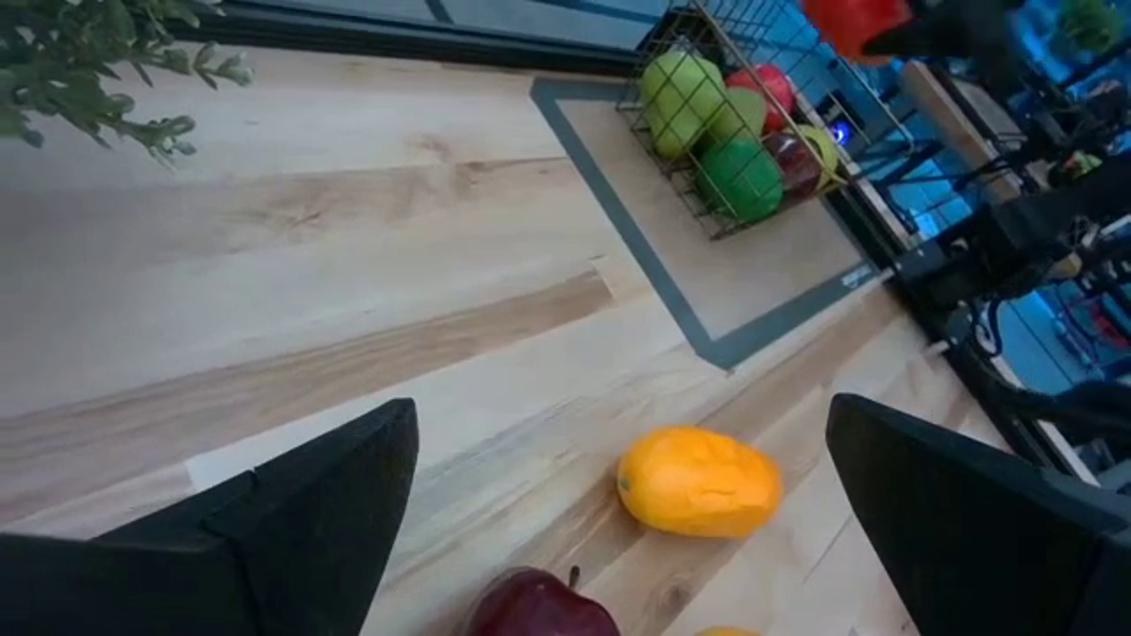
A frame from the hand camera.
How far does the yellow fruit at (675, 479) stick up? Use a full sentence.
The yellow fruit at (675, 479) stands 5.1 cm high.
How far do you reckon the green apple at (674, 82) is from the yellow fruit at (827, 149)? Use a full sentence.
Going straight from the green apple at (674, 82) to the yellow fruit at (827, 149) covers 22.6 cm.
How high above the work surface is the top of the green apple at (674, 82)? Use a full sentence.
The top of the green apple at (674, 82) is 8.6 cm above the work surface.
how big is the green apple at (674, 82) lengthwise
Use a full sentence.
At its longest, the green apple at (674, 82) measures roughly 7.4 cm.
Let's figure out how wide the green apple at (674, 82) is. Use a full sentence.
The real-world width of the green apple at (674, 82) is close to 4.9 cm.
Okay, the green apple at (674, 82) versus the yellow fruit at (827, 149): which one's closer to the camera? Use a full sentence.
For the green apple at (674, 82) versus the yellow fruit at (827, 149), closer to the camera is the green apple.
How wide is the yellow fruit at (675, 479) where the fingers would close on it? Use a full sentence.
From the image, the width of the yellow fruit at (675, 479) is estimated at 5.9 cm.
